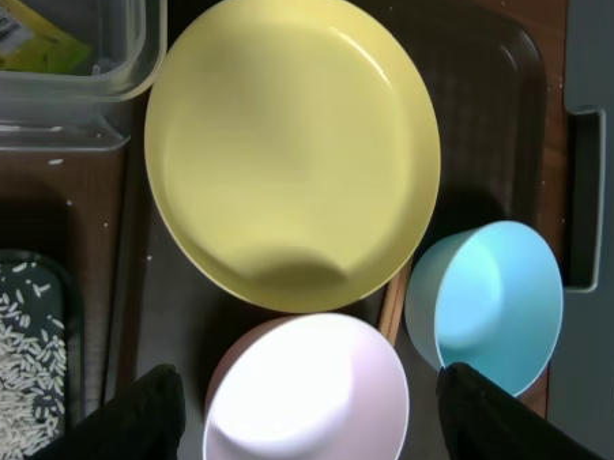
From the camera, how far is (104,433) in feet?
0.209

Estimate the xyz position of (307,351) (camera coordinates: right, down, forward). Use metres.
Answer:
(0.000, 0.076, 0.275)

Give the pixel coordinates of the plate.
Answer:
[293,147]

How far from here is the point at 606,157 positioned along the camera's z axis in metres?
0.350

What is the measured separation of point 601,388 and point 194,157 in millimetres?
352

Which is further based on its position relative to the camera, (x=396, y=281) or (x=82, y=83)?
(x=396, y=281)

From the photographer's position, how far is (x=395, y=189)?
0.298 meters

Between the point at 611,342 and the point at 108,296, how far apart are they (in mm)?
361

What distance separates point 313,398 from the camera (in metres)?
0.280

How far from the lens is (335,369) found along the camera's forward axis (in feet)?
0.932

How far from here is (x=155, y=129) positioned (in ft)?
0.741

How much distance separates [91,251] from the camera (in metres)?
0.225

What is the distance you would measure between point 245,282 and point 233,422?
0.083 meters

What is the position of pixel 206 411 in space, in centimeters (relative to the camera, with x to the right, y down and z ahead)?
(-5.3, 9.6, 23.4)

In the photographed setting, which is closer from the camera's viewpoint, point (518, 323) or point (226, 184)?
point (226, 184)

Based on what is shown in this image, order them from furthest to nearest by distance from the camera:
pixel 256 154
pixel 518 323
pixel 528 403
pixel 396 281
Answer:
pixel 528 403, pixel 518 323, pixel 396 281, pixel 256 154

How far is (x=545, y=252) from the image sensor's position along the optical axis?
30.5 centimetres

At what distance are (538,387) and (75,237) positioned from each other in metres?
0.375
